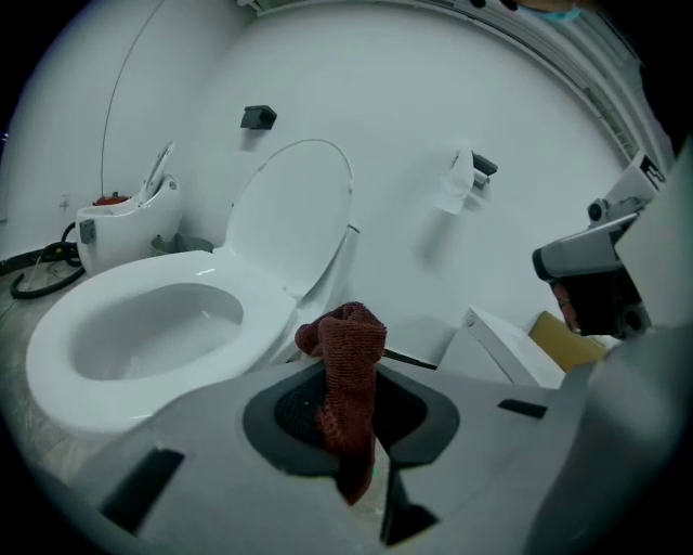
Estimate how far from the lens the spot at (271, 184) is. approx. 414 millimetres
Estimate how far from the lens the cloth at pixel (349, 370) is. approx. 79 millimetres
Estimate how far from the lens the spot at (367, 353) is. approx. 83 millimetres
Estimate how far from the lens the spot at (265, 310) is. approx. 278 millimetres
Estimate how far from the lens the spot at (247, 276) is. approx. 352 millimetres
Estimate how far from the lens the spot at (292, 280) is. approx. 395 millimetres
